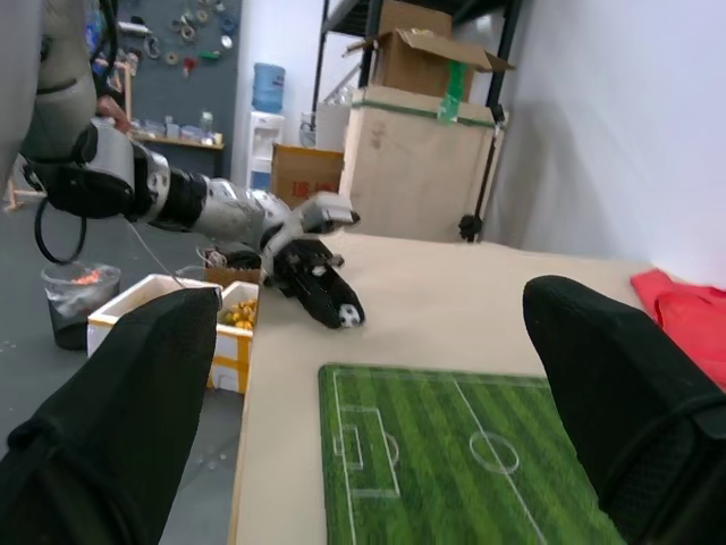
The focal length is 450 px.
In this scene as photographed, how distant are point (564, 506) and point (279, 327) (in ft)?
0.904

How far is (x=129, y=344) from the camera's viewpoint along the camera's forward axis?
0.224ft

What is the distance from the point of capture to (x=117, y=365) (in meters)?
0.064

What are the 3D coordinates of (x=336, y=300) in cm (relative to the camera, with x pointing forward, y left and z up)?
(45.9, 2.1, -3.0)

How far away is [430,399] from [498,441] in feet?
0.197

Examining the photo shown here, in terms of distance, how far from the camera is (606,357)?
0.071 meters

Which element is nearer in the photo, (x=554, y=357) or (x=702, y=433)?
(x=702, y=433)

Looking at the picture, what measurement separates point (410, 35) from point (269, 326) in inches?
37.21

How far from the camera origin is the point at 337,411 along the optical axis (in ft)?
1.053

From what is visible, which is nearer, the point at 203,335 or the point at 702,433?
the point at 702,433

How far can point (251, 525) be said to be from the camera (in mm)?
226

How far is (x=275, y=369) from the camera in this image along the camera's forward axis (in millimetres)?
364

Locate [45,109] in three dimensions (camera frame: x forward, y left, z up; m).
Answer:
(0.314, 0.222, 0.115)

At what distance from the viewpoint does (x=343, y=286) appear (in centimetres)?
47.3

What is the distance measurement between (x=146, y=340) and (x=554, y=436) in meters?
0.337

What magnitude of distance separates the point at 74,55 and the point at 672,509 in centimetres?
39.2

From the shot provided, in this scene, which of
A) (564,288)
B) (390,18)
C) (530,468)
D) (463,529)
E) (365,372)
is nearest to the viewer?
(564,288)

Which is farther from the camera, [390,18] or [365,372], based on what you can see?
[390,18]

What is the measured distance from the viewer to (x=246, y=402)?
1.053 ft

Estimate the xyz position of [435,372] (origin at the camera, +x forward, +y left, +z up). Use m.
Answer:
(0.394, -0.069, -0.090)

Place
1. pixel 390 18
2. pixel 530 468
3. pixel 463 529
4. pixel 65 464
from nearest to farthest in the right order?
pixel 65 464 < pixel 463 529 < pixel 530 468 < pixel 390 18

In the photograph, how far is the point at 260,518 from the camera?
0.756 ft
